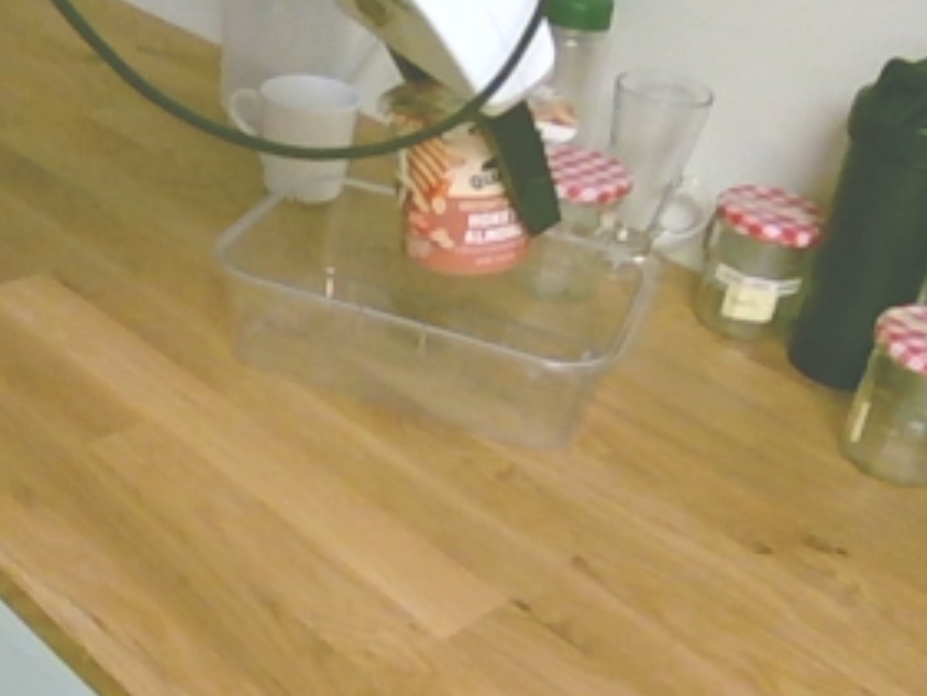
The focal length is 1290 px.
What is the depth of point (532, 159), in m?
0.625
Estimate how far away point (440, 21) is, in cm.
52.4
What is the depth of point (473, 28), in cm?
52.7
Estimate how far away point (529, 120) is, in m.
0.609
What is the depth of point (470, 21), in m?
0.525
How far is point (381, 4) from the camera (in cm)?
61.2
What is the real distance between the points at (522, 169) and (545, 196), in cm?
2.4
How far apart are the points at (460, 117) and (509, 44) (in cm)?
16.0
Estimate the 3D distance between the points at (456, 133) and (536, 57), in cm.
15.9
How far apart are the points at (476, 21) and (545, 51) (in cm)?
3.5
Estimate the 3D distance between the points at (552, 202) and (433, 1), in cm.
15.6
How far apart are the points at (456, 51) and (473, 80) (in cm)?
1.6
